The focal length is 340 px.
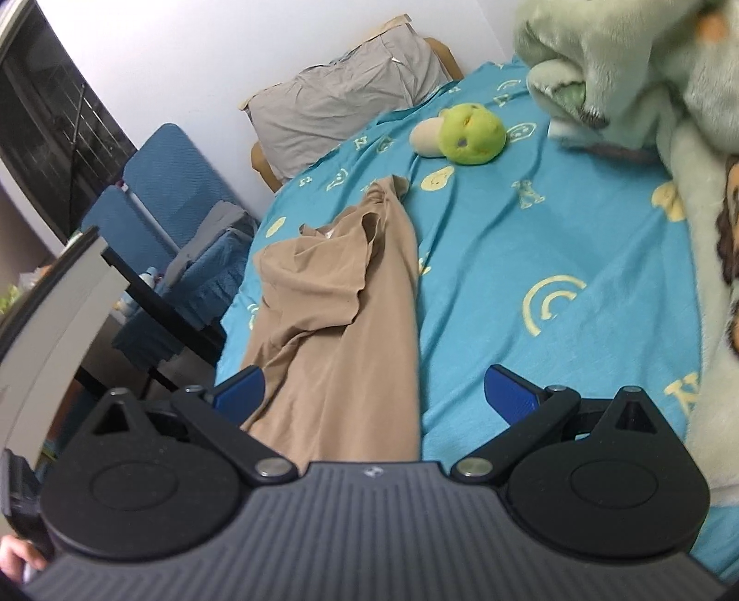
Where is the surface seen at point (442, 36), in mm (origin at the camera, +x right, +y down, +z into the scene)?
(250, -949, 1028)

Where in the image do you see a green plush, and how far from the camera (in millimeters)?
[471,134], 510 millimeters

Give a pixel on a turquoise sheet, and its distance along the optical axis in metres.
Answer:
(531, 241), 0.350 metres

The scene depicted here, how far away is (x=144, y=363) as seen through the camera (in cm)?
122.6

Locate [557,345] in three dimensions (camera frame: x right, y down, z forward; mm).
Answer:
(140, 45, 238)

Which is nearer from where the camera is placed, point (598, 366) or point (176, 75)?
point (598, 366)

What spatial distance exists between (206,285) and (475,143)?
0.984 metres

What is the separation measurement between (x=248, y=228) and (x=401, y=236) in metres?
0.874

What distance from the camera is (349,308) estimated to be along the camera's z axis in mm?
373

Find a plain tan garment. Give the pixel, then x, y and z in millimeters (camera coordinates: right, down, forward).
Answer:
(342, 324), at (-36, 39, 367)

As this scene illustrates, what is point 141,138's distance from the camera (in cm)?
114.6

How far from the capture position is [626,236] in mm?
279

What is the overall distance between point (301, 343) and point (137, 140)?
1410 millimetres

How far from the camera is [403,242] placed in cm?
43.0

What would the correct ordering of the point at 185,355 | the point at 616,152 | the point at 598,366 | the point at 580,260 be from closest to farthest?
the point at 598,366
the point at 580,260
the point at 616,152
the point at 185,355

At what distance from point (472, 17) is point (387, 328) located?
51.53 inches

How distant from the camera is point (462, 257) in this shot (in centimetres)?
37.2

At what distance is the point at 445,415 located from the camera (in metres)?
0.250

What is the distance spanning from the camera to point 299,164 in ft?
3.508

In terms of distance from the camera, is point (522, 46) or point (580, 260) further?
point (522, 46)
